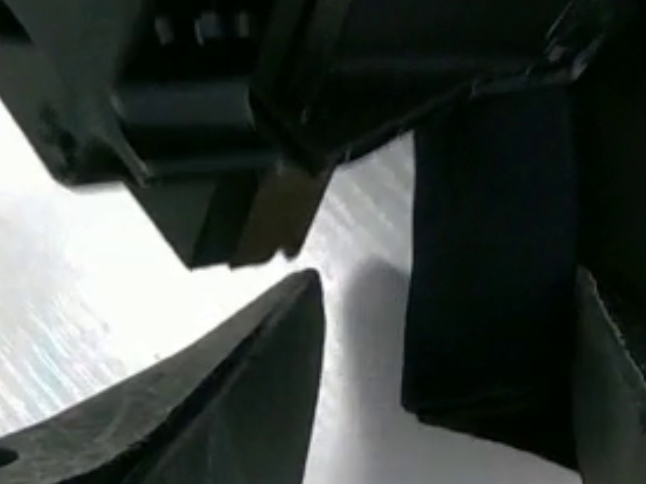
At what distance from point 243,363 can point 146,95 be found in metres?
0.046

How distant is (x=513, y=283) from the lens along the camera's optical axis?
0.488 feet

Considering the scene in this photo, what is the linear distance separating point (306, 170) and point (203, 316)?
0.338ft

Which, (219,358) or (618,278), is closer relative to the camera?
(219,358)

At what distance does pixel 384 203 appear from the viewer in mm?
167

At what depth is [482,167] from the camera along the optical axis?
0.490 feet

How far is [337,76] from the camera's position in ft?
0.336

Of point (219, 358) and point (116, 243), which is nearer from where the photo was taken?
point (219, 358)

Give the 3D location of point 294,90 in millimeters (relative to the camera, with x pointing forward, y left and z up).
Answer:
(85, 2, 14)

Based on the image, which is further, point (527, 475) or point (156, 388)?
point (527, 475)

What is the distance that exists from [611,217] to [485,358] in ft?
0.111

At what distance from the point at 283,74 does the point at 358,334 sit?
3.63 inches

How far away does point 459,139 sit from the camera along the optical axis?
0.150m

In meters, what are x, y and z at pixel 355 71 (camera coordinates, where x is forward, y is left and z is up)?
(0.106, -0.004, 0.020)

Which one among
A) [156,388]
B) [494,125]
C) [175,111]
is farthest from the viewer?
[494,125]

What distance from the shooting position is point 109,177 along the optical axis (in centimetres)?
8.0

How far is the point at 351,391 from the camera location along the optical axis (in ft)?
0.552

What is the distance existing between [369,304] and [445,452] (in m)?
0.029

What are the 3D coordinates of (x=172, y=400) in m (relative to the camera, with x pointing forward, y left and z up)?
(0.096, 0.014, -0.016)

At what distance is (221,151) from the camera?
2.73 inches

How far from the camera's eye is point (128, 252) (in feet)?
0.585

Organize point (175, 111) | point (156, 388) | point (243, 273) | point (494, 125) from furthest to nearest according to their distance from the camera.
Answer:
point (243, 273), point (494, 125), point (156, 388), point (175, 111)
